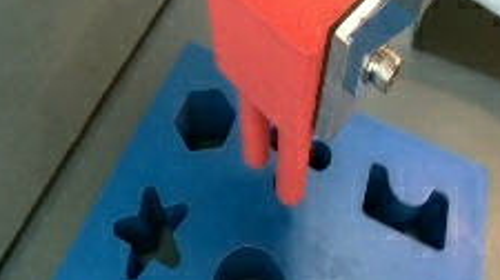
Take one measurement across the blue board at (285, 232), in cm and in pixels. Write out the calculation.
Physical span ≈ 24.6 cm
Opposite edges: (81, 232), (483, 232)
Span in pixels = 483 − 81 = 402 px
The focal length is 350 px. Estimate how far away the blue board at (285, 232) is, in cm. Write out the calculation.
Distance from the camera = focal length × physical span / span in pixels = 350 × 24.6 / 402 = 21.4 cm
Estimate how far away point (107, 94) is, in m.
0.322
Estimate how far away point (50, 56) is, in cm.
28.1
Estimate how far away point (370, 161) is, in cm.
23.2
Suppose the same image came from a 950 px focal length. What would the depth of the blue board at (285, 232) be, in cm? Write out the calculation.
Distance from the camera = focal length × physical span / span in pixels = 950 × 24.6 / 402 = 58.1 cm
